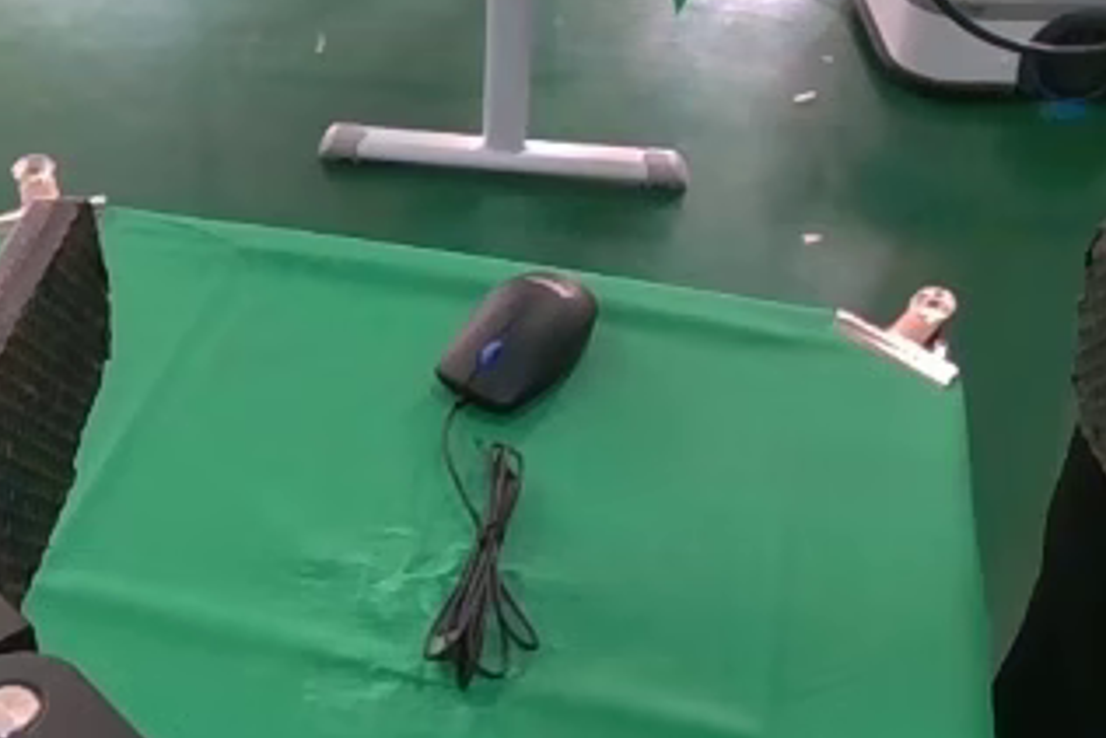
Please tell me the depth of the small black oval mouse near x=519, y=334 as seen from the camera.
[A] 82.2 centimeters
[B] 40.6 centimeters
[A] 82.2 centimeters
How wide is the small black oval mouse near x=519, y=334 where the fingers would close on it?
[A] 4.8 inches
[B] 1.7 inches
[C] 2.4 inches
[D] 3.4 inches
[C] 2.4 inches
